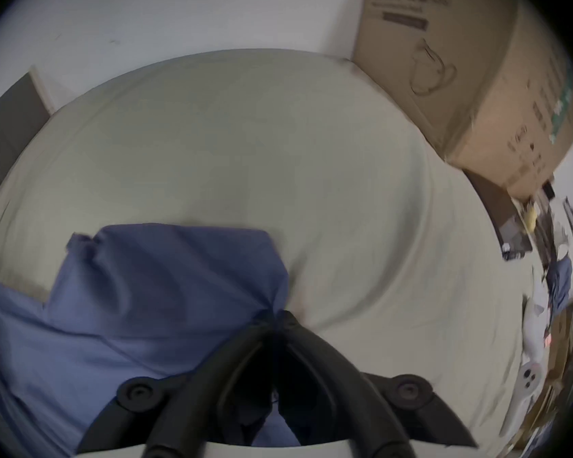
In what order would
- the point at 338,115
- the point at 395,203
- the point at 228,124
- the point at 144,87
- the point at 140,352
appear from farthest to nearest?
the point at 144,87, the point at 338,115, the point at 228,124, the point at 395,203, the point at 140,352

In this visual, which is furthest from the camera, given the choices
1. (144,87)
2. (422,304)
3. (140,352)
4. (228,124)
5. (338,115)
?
(144,87)

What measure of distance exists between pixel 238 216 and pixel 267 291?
0.06 m

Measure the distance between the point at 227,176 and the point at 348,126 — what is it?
173 mm

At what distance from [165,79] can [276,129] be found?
1.169 feet

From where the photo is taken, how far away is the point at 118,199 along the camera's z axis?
5.30 inches

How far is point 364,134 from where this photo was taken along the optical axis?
22.0 cm

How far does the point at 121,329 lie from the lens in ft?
0.30

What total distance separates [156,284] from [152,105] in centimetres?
29.9

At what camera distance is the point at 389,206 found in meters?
0.16

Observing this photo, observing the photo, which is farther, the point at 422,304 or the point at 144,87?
the point at 144,87

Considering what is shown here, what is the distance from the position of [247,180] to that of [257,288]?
8.9cm

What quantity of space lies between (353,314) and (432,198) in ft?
0.55

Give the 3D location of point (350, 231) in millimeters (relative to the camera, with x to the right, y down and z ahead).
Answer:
(49, 1, 145)

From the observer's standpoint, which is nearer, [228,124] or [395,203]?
[395,203]

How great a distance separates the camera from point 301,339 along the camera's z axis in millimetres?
73

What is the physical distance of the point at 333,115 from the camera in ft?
0.77

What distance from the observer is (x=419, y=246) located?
146 millimetres

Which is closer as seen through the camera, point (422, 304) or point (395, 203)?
point (422, 304)

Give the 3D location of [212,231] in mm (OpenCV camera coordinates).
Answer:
(-52, 2, 130)

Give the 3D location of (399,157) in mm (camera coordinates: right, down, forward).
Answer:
(143, -89, 207)

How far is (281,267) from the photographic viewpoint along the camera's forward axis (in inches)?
4.91

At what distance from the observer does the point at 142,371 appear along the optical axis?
0.283ft
